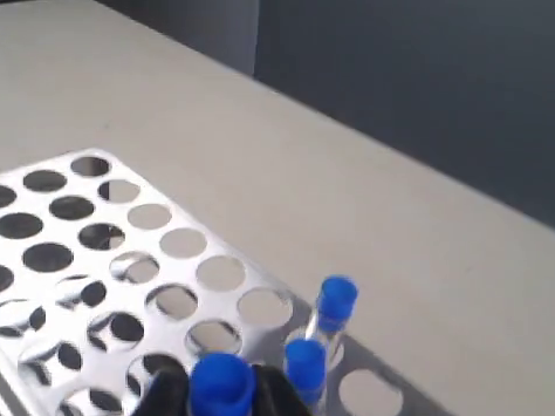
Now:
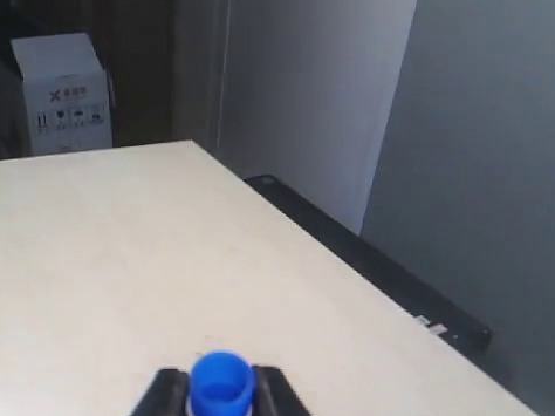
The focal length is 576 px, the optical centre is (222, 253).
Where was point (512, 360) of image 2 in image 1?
hidden
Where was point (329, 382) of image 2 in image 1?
[205, 128]
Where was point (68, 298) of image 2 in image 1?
out of view
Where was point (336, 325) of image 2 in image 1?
[210, 99]
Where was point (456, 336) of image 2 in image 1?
hidden
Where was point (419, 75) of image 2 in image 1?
out of view
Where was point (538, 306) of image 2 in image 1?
[381, 103]
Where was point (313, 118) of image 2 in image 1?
out of view
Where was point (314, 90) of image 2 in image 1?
out of view
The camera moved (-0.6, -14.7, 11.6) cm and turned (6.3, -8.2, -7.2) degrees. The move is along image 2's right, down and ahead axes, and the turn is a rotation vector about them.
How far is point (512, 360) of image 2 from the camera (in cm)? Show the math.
Match in image 1: hidden, so can't triangulate
Depth by eye ≈ 71.8 cm
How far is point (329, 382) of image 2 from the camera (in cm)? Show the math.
Match in image 1: (205, 128)
Lens distortion: small
With the camera's turn undone = (205, 128) rotated by (-6.3, 8.2, 7.2) degrees = (299, 196)
Shift in y = 196 - 382 = -186 px
Pixels from centre = 196 - 253 = -57 px
Depth = (focal length * move down - pixels from centre * move ahead) / shift = (576 * (-14.7) - (-57) * 11.6) / (-186) = (-8467.2 - (-661.2)) / (-186) = -7806 / (-186) = 42.0 cm
